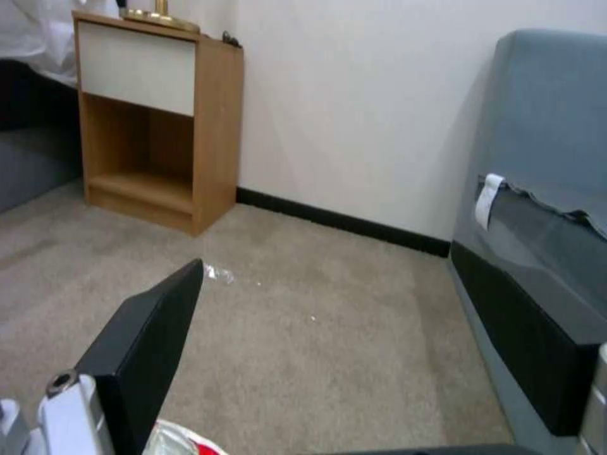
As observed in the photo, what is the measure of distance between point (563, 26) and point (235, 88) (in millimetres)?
1025

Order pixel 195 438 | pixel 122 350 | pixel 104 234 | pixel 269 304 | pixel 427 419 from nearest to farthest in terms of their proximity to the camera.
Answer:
pixel 122 350 < pixel 195 438 < pixel 427 419 < pixel 269 304 < pixel 104 234

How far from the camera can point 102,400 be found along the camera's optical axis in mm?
71

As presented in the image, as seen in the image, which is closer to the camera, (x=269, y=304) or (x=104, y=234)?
(x=269, y=304)

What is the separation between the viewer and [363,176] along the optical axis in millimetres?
1145

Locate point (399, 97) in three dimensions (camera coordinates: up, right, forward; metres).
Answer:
(0.323, 0.328, 1.059)

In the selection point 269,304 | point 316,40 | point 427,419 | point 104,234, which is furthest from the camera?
point 316,40

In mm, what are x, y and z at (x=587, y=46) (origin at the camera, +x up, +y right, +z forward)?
(342, 732, 800)

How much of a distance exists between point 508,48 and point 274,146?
773 mm

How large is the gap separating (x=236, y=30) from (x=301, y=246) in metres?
0.633

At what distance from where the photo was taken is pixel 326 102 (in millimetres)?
1114

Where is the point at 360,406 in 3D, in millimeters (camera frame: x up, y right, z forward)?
(-244, 102, 554)

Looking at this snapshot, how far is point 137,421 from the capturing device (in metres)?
0.079

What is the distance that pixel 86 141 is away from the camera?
970 mm

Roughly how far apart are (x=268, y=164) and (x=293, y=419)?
32.44 inches

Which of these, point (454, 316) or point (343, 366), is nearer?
point (343, 366)

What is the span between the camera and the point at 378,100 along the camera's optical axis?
107.7 centimetres

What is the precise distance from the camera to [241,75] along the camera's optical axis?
112.6cm

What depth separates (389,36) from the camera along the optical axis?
1.025 m

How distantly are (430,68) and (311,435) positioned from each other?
0.918m

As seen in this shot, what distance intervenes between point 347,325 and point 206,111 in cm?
61.1

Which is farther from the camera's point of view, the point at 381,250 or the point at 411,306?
the point at 381,250

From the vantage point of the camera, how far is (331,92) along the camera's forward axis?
1104mm
